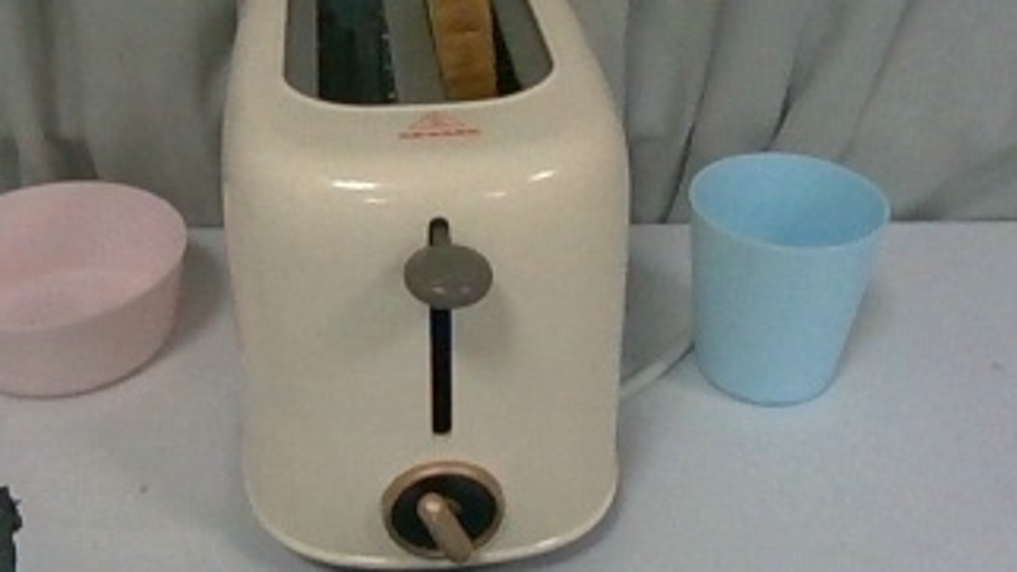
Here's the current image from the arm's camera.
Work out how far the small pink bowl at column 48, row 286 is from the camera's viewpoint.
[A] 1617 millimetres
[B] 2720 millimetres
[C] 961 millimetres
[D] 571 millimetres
[D]
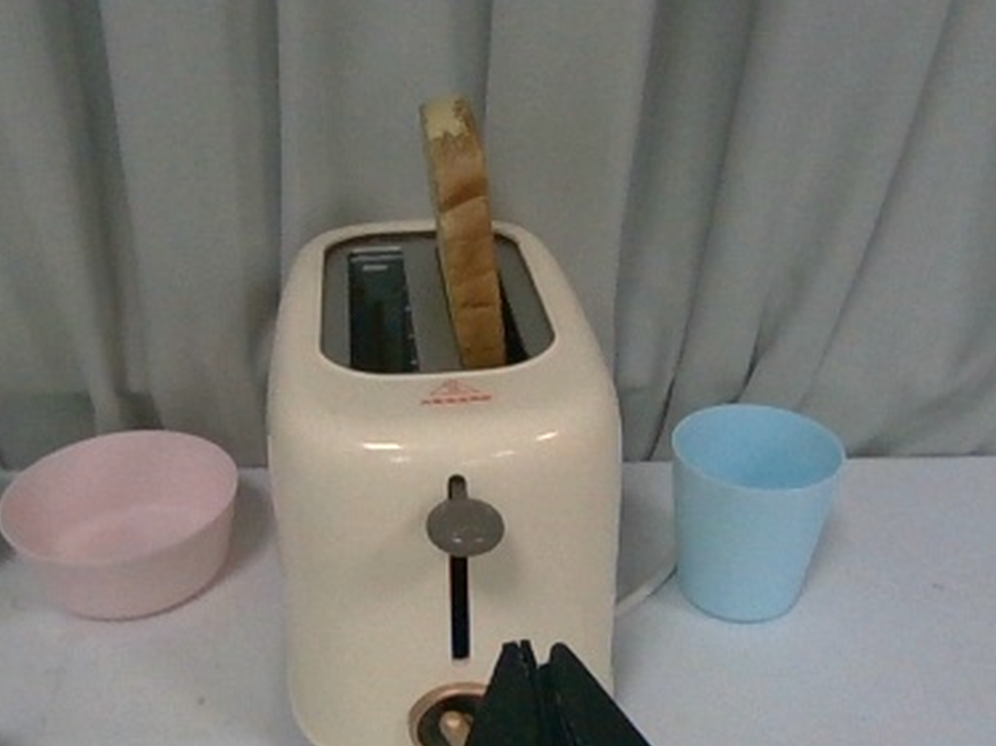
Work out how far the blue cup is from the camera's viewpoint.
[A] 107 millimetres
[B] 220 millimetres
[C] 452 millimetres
[C]
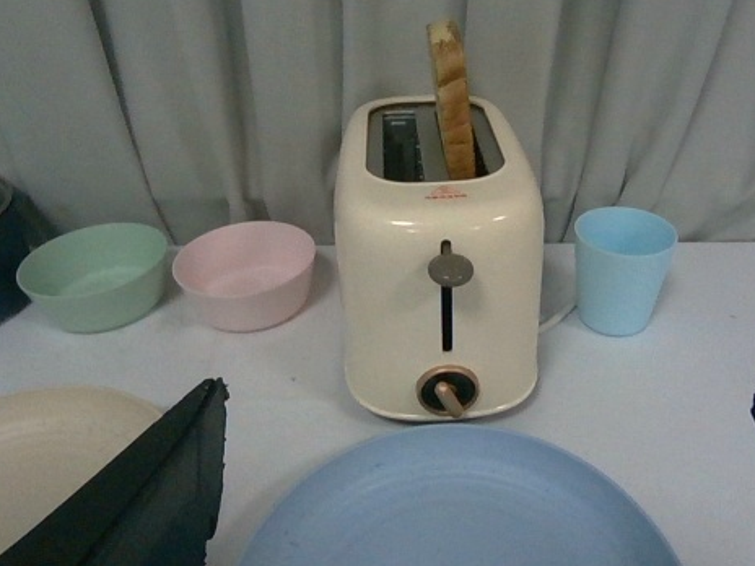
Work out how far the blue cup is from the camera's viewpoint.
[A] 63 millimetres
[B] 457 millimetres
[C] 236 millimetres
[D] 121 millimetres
[B]
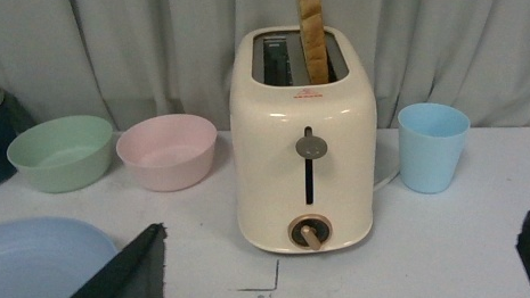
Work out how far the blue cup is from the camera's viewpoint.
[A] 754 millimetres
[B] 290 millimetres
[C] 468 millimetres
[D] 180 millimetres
[C]
